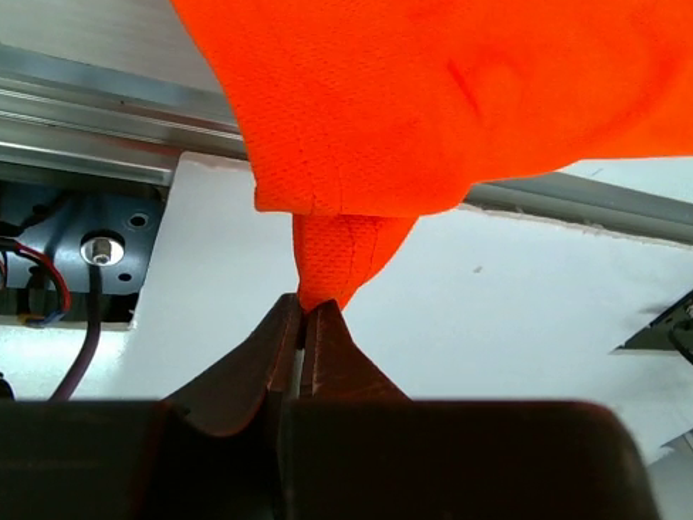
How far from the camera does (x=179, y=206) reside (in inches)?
9.83

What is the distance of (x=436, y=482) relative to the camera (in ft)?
0.10

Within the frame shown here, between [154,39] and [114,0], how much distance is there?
0.71 inches

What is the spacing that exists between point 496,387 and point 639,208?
0.21m

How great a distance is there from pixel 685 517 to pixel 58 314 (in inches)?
35.17

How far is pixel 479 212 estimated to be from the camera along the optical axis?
0.31m

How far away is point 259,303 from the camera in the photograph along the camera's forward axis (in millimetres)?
318

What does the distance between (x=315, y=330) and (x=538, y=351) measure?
0.39 metres

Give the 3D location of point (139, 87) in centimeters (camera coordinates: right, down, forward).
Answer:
(-7.9, -6.6, 20.8)

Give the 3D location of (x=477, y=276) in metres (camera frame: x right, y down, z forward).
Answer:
(0.082, 0.010, 0.352)

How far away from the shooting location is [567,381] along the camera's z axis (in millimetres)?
527

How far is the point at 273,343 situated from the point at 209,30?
0.10m

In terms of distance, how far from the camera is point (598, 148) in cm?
25.8

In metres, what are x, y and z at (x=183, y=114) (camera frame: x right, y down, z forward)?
(-0.066, -0.059, 0.221)

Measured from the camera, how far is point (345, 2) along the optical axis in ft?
0.55

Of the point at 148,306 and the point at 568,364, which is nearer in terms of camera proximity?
the point at 148,306

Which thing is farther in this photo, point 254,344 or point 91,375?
point 91,375

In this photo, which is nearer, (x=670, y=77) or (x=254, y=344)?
(x=254, y=344)

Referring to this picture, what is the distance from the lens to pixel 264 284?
1.008 ft

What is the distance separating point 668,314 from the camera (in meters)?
0.47

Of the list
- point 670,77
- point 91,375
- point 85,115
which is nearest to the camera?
point 85,115

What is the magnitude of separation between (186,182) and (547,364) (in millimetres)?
365

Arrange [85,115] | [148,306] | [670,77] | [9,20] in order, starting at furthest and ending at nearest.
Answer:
[148,306] > [670,77] > [85,115] > [9,20]
